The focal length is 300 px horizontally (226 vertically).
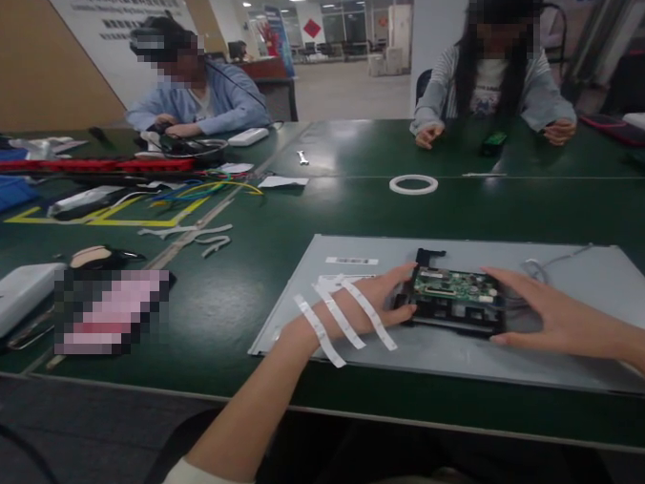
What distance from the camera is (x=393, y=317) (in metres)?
0.299

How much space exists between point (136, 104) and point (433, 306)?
5.790ft

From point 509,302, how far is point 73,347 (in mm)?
549

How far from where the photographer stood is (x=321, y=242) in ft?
1.590

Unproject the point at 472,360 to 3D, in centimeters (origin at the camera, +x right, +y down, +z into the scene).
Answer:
(15.0, 15.7, 27.5)

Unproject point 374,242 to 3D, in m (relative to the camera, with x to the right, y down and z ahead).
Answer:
(0.085, 0.001, 0.463)

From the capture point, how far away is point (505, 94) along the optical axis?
1055 millimetres

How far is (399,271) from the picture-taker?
325 millimetres

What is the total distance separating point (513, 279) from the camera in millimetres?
294

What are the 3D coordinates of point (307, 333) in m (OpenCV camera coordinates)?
(-0.012, 0.113, 0.277)

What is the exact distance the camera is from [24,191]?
86.5 centimetres

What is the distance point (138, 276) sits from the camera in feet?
1.530

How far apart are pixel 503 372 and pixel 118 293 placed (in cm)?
49.4

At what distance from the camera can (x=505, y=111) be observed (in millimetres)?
1073

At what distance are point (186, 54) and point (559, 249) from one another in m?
1.659

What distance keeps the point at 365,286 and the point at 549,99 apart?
3.926 feet

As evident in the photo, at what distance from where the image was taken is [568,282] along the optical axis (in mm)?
338

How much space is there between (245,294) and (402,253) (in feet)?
2.221
